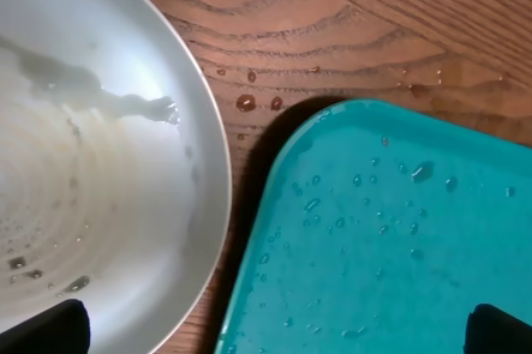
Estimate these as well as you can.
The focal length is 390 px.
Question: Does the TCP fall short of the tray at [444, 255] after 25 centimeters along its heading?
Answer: no

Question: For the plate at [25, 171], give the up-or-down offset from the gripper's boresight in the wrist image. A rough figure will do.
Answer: Should be 1 centimeter up.

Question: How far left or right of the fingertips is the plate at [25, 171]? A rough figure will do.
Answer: 10 centimeters to the left.

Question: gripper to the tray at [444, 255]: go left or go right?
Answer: I'd say right.

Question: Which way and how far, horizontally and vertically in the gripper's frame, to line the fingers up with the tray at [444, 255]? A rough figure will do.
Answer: Go 11 centimeters to the right and 8 centimeters down.

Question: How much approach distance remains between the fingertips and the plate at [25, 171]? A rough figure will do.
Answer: 6 centimeters more.

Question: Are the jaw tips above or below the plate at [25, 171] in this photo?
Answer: In the photo, the jaw tips are below the plate at [25, 171].

